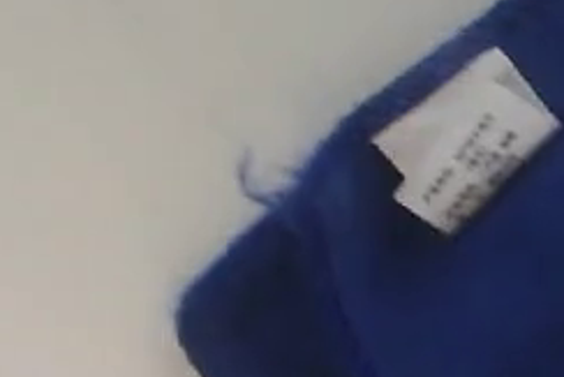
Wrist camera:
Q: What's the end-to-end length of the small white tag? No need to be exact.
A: Best guess, 3 centimetres.
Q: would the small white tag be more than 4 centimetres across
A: No
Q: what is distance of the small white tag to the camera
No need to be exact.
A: It's 20 centimetres away.
